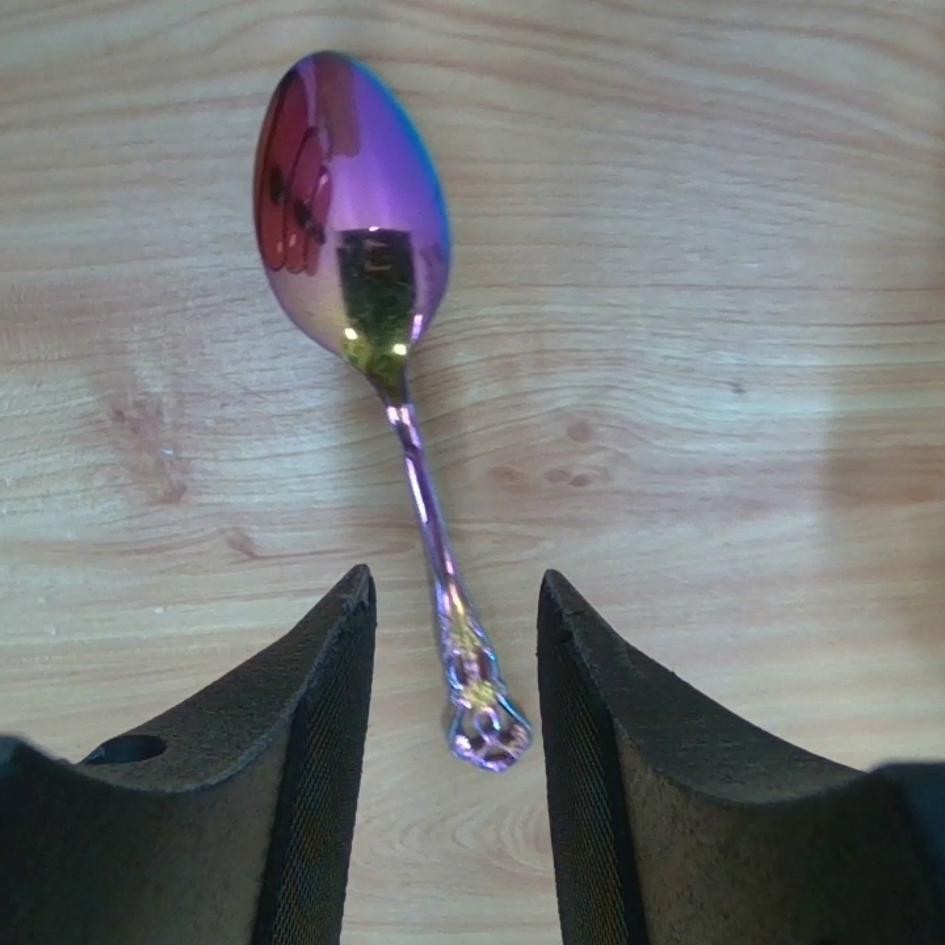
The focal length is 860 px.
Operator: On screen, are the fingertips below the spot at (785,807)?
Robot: No.
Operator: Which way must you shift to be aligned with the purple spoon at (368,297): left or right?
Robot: Left, I think.
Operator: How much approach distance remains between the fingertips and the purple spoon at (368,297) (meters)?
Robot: Around 0.041 m forward.
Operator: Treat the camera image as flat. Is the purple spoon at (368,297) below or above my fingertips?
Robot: The purple spoon at (368,297) appears above the fingertips in the camera image.
